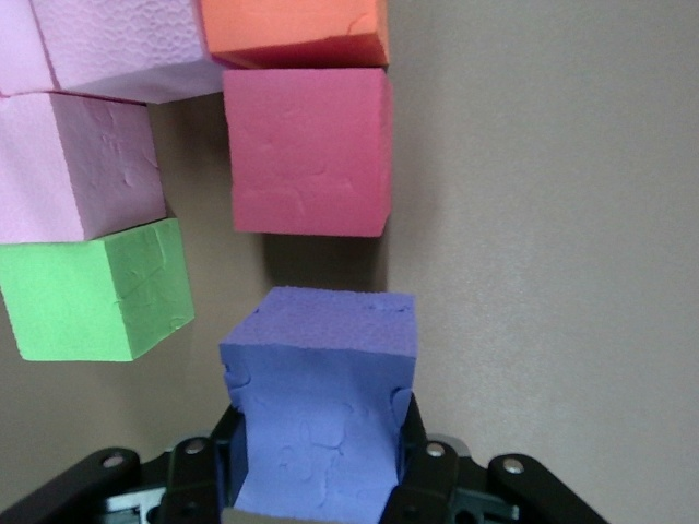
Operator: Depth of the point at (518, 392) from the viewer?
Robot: Around 234 millimeters
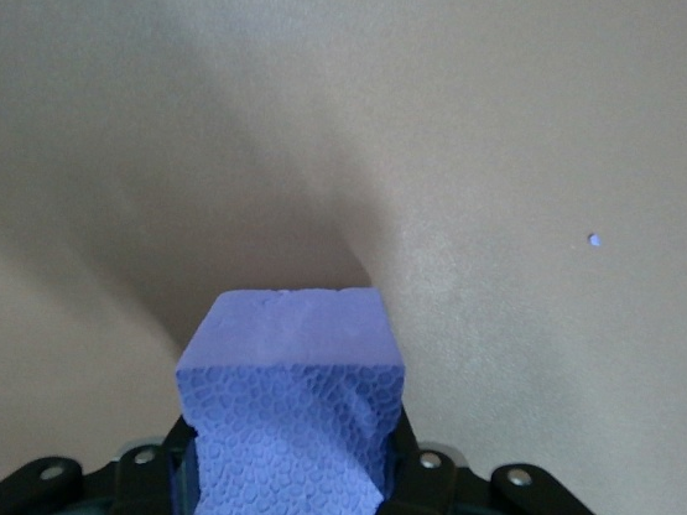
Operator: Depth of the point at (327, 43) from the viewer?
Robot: Around 157 millimeters
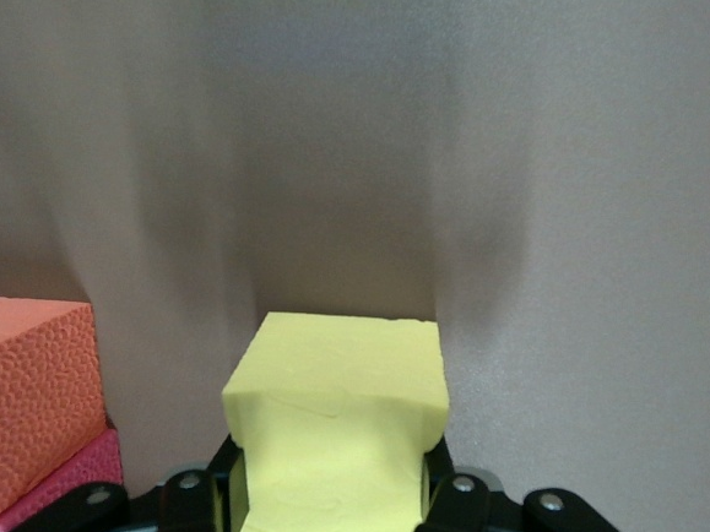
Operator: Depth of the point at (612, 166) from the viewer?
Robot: Around 160 millimeters
